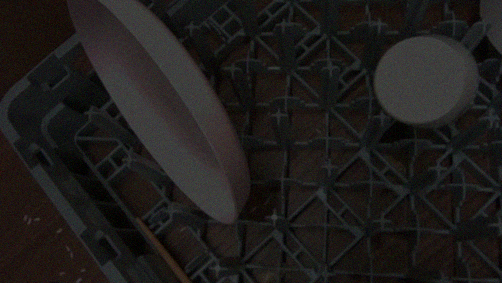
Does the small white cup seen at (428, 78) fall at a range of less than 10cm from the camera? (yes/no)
No.
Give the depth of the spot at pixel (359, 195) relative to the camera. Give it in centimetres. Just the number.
35.7
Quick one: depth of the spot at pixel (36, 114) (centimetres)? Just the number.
35.4
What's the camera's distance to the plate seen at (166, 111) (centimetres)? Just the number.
32.1
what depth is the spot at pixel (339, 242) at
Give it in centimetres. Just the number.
34.8
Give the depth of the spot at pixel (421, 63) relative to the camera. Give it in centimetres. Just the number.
26.2
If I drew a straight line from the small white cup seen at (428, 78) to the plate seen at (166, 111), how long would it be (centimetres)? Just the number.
19.3
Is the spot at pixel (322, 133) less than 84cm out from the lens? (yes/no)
Yes.
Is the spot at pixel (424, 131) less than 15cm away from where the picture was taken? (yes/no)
No.
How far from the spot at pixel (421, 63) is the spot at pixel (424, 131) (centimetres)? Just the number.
10.8
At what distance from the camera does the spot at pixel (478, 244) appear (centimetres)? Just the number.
32.9
